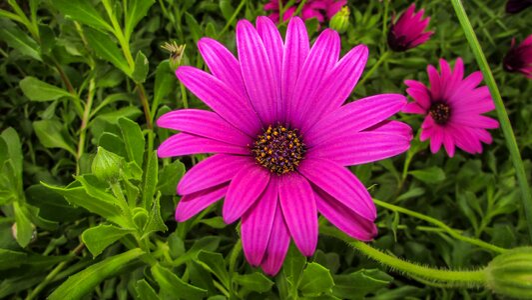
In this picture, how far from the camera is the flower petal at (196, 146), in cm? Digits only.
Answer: 16
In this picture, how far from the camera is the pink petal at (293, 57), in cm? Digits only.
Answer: 18
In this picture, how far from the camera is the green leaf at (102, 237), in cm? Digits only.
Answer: 17
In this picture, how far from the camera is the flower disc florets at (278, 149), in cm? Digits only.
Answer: 19
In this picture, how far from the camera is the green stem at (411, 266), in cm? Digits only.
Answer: 17
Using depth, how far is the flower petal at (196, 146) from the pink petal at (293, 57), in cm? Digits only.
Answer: 4
